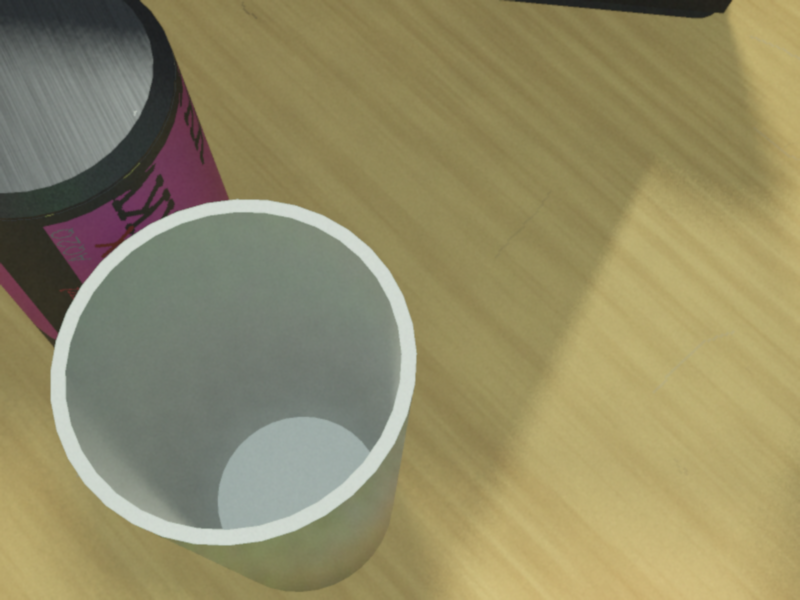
- Identify whichever of point x=101, y=415 and point x=167, y=21 lies farther from the camera.
- Point x=167, y=21
- I'm wondering how far point x=167, y=21 is from the cup seen at x=242, y=389.
- Around 15.5 cm
- how far away is the cup seen at x=242, y=389 from the camera in this shot
- Around 34.3 cm
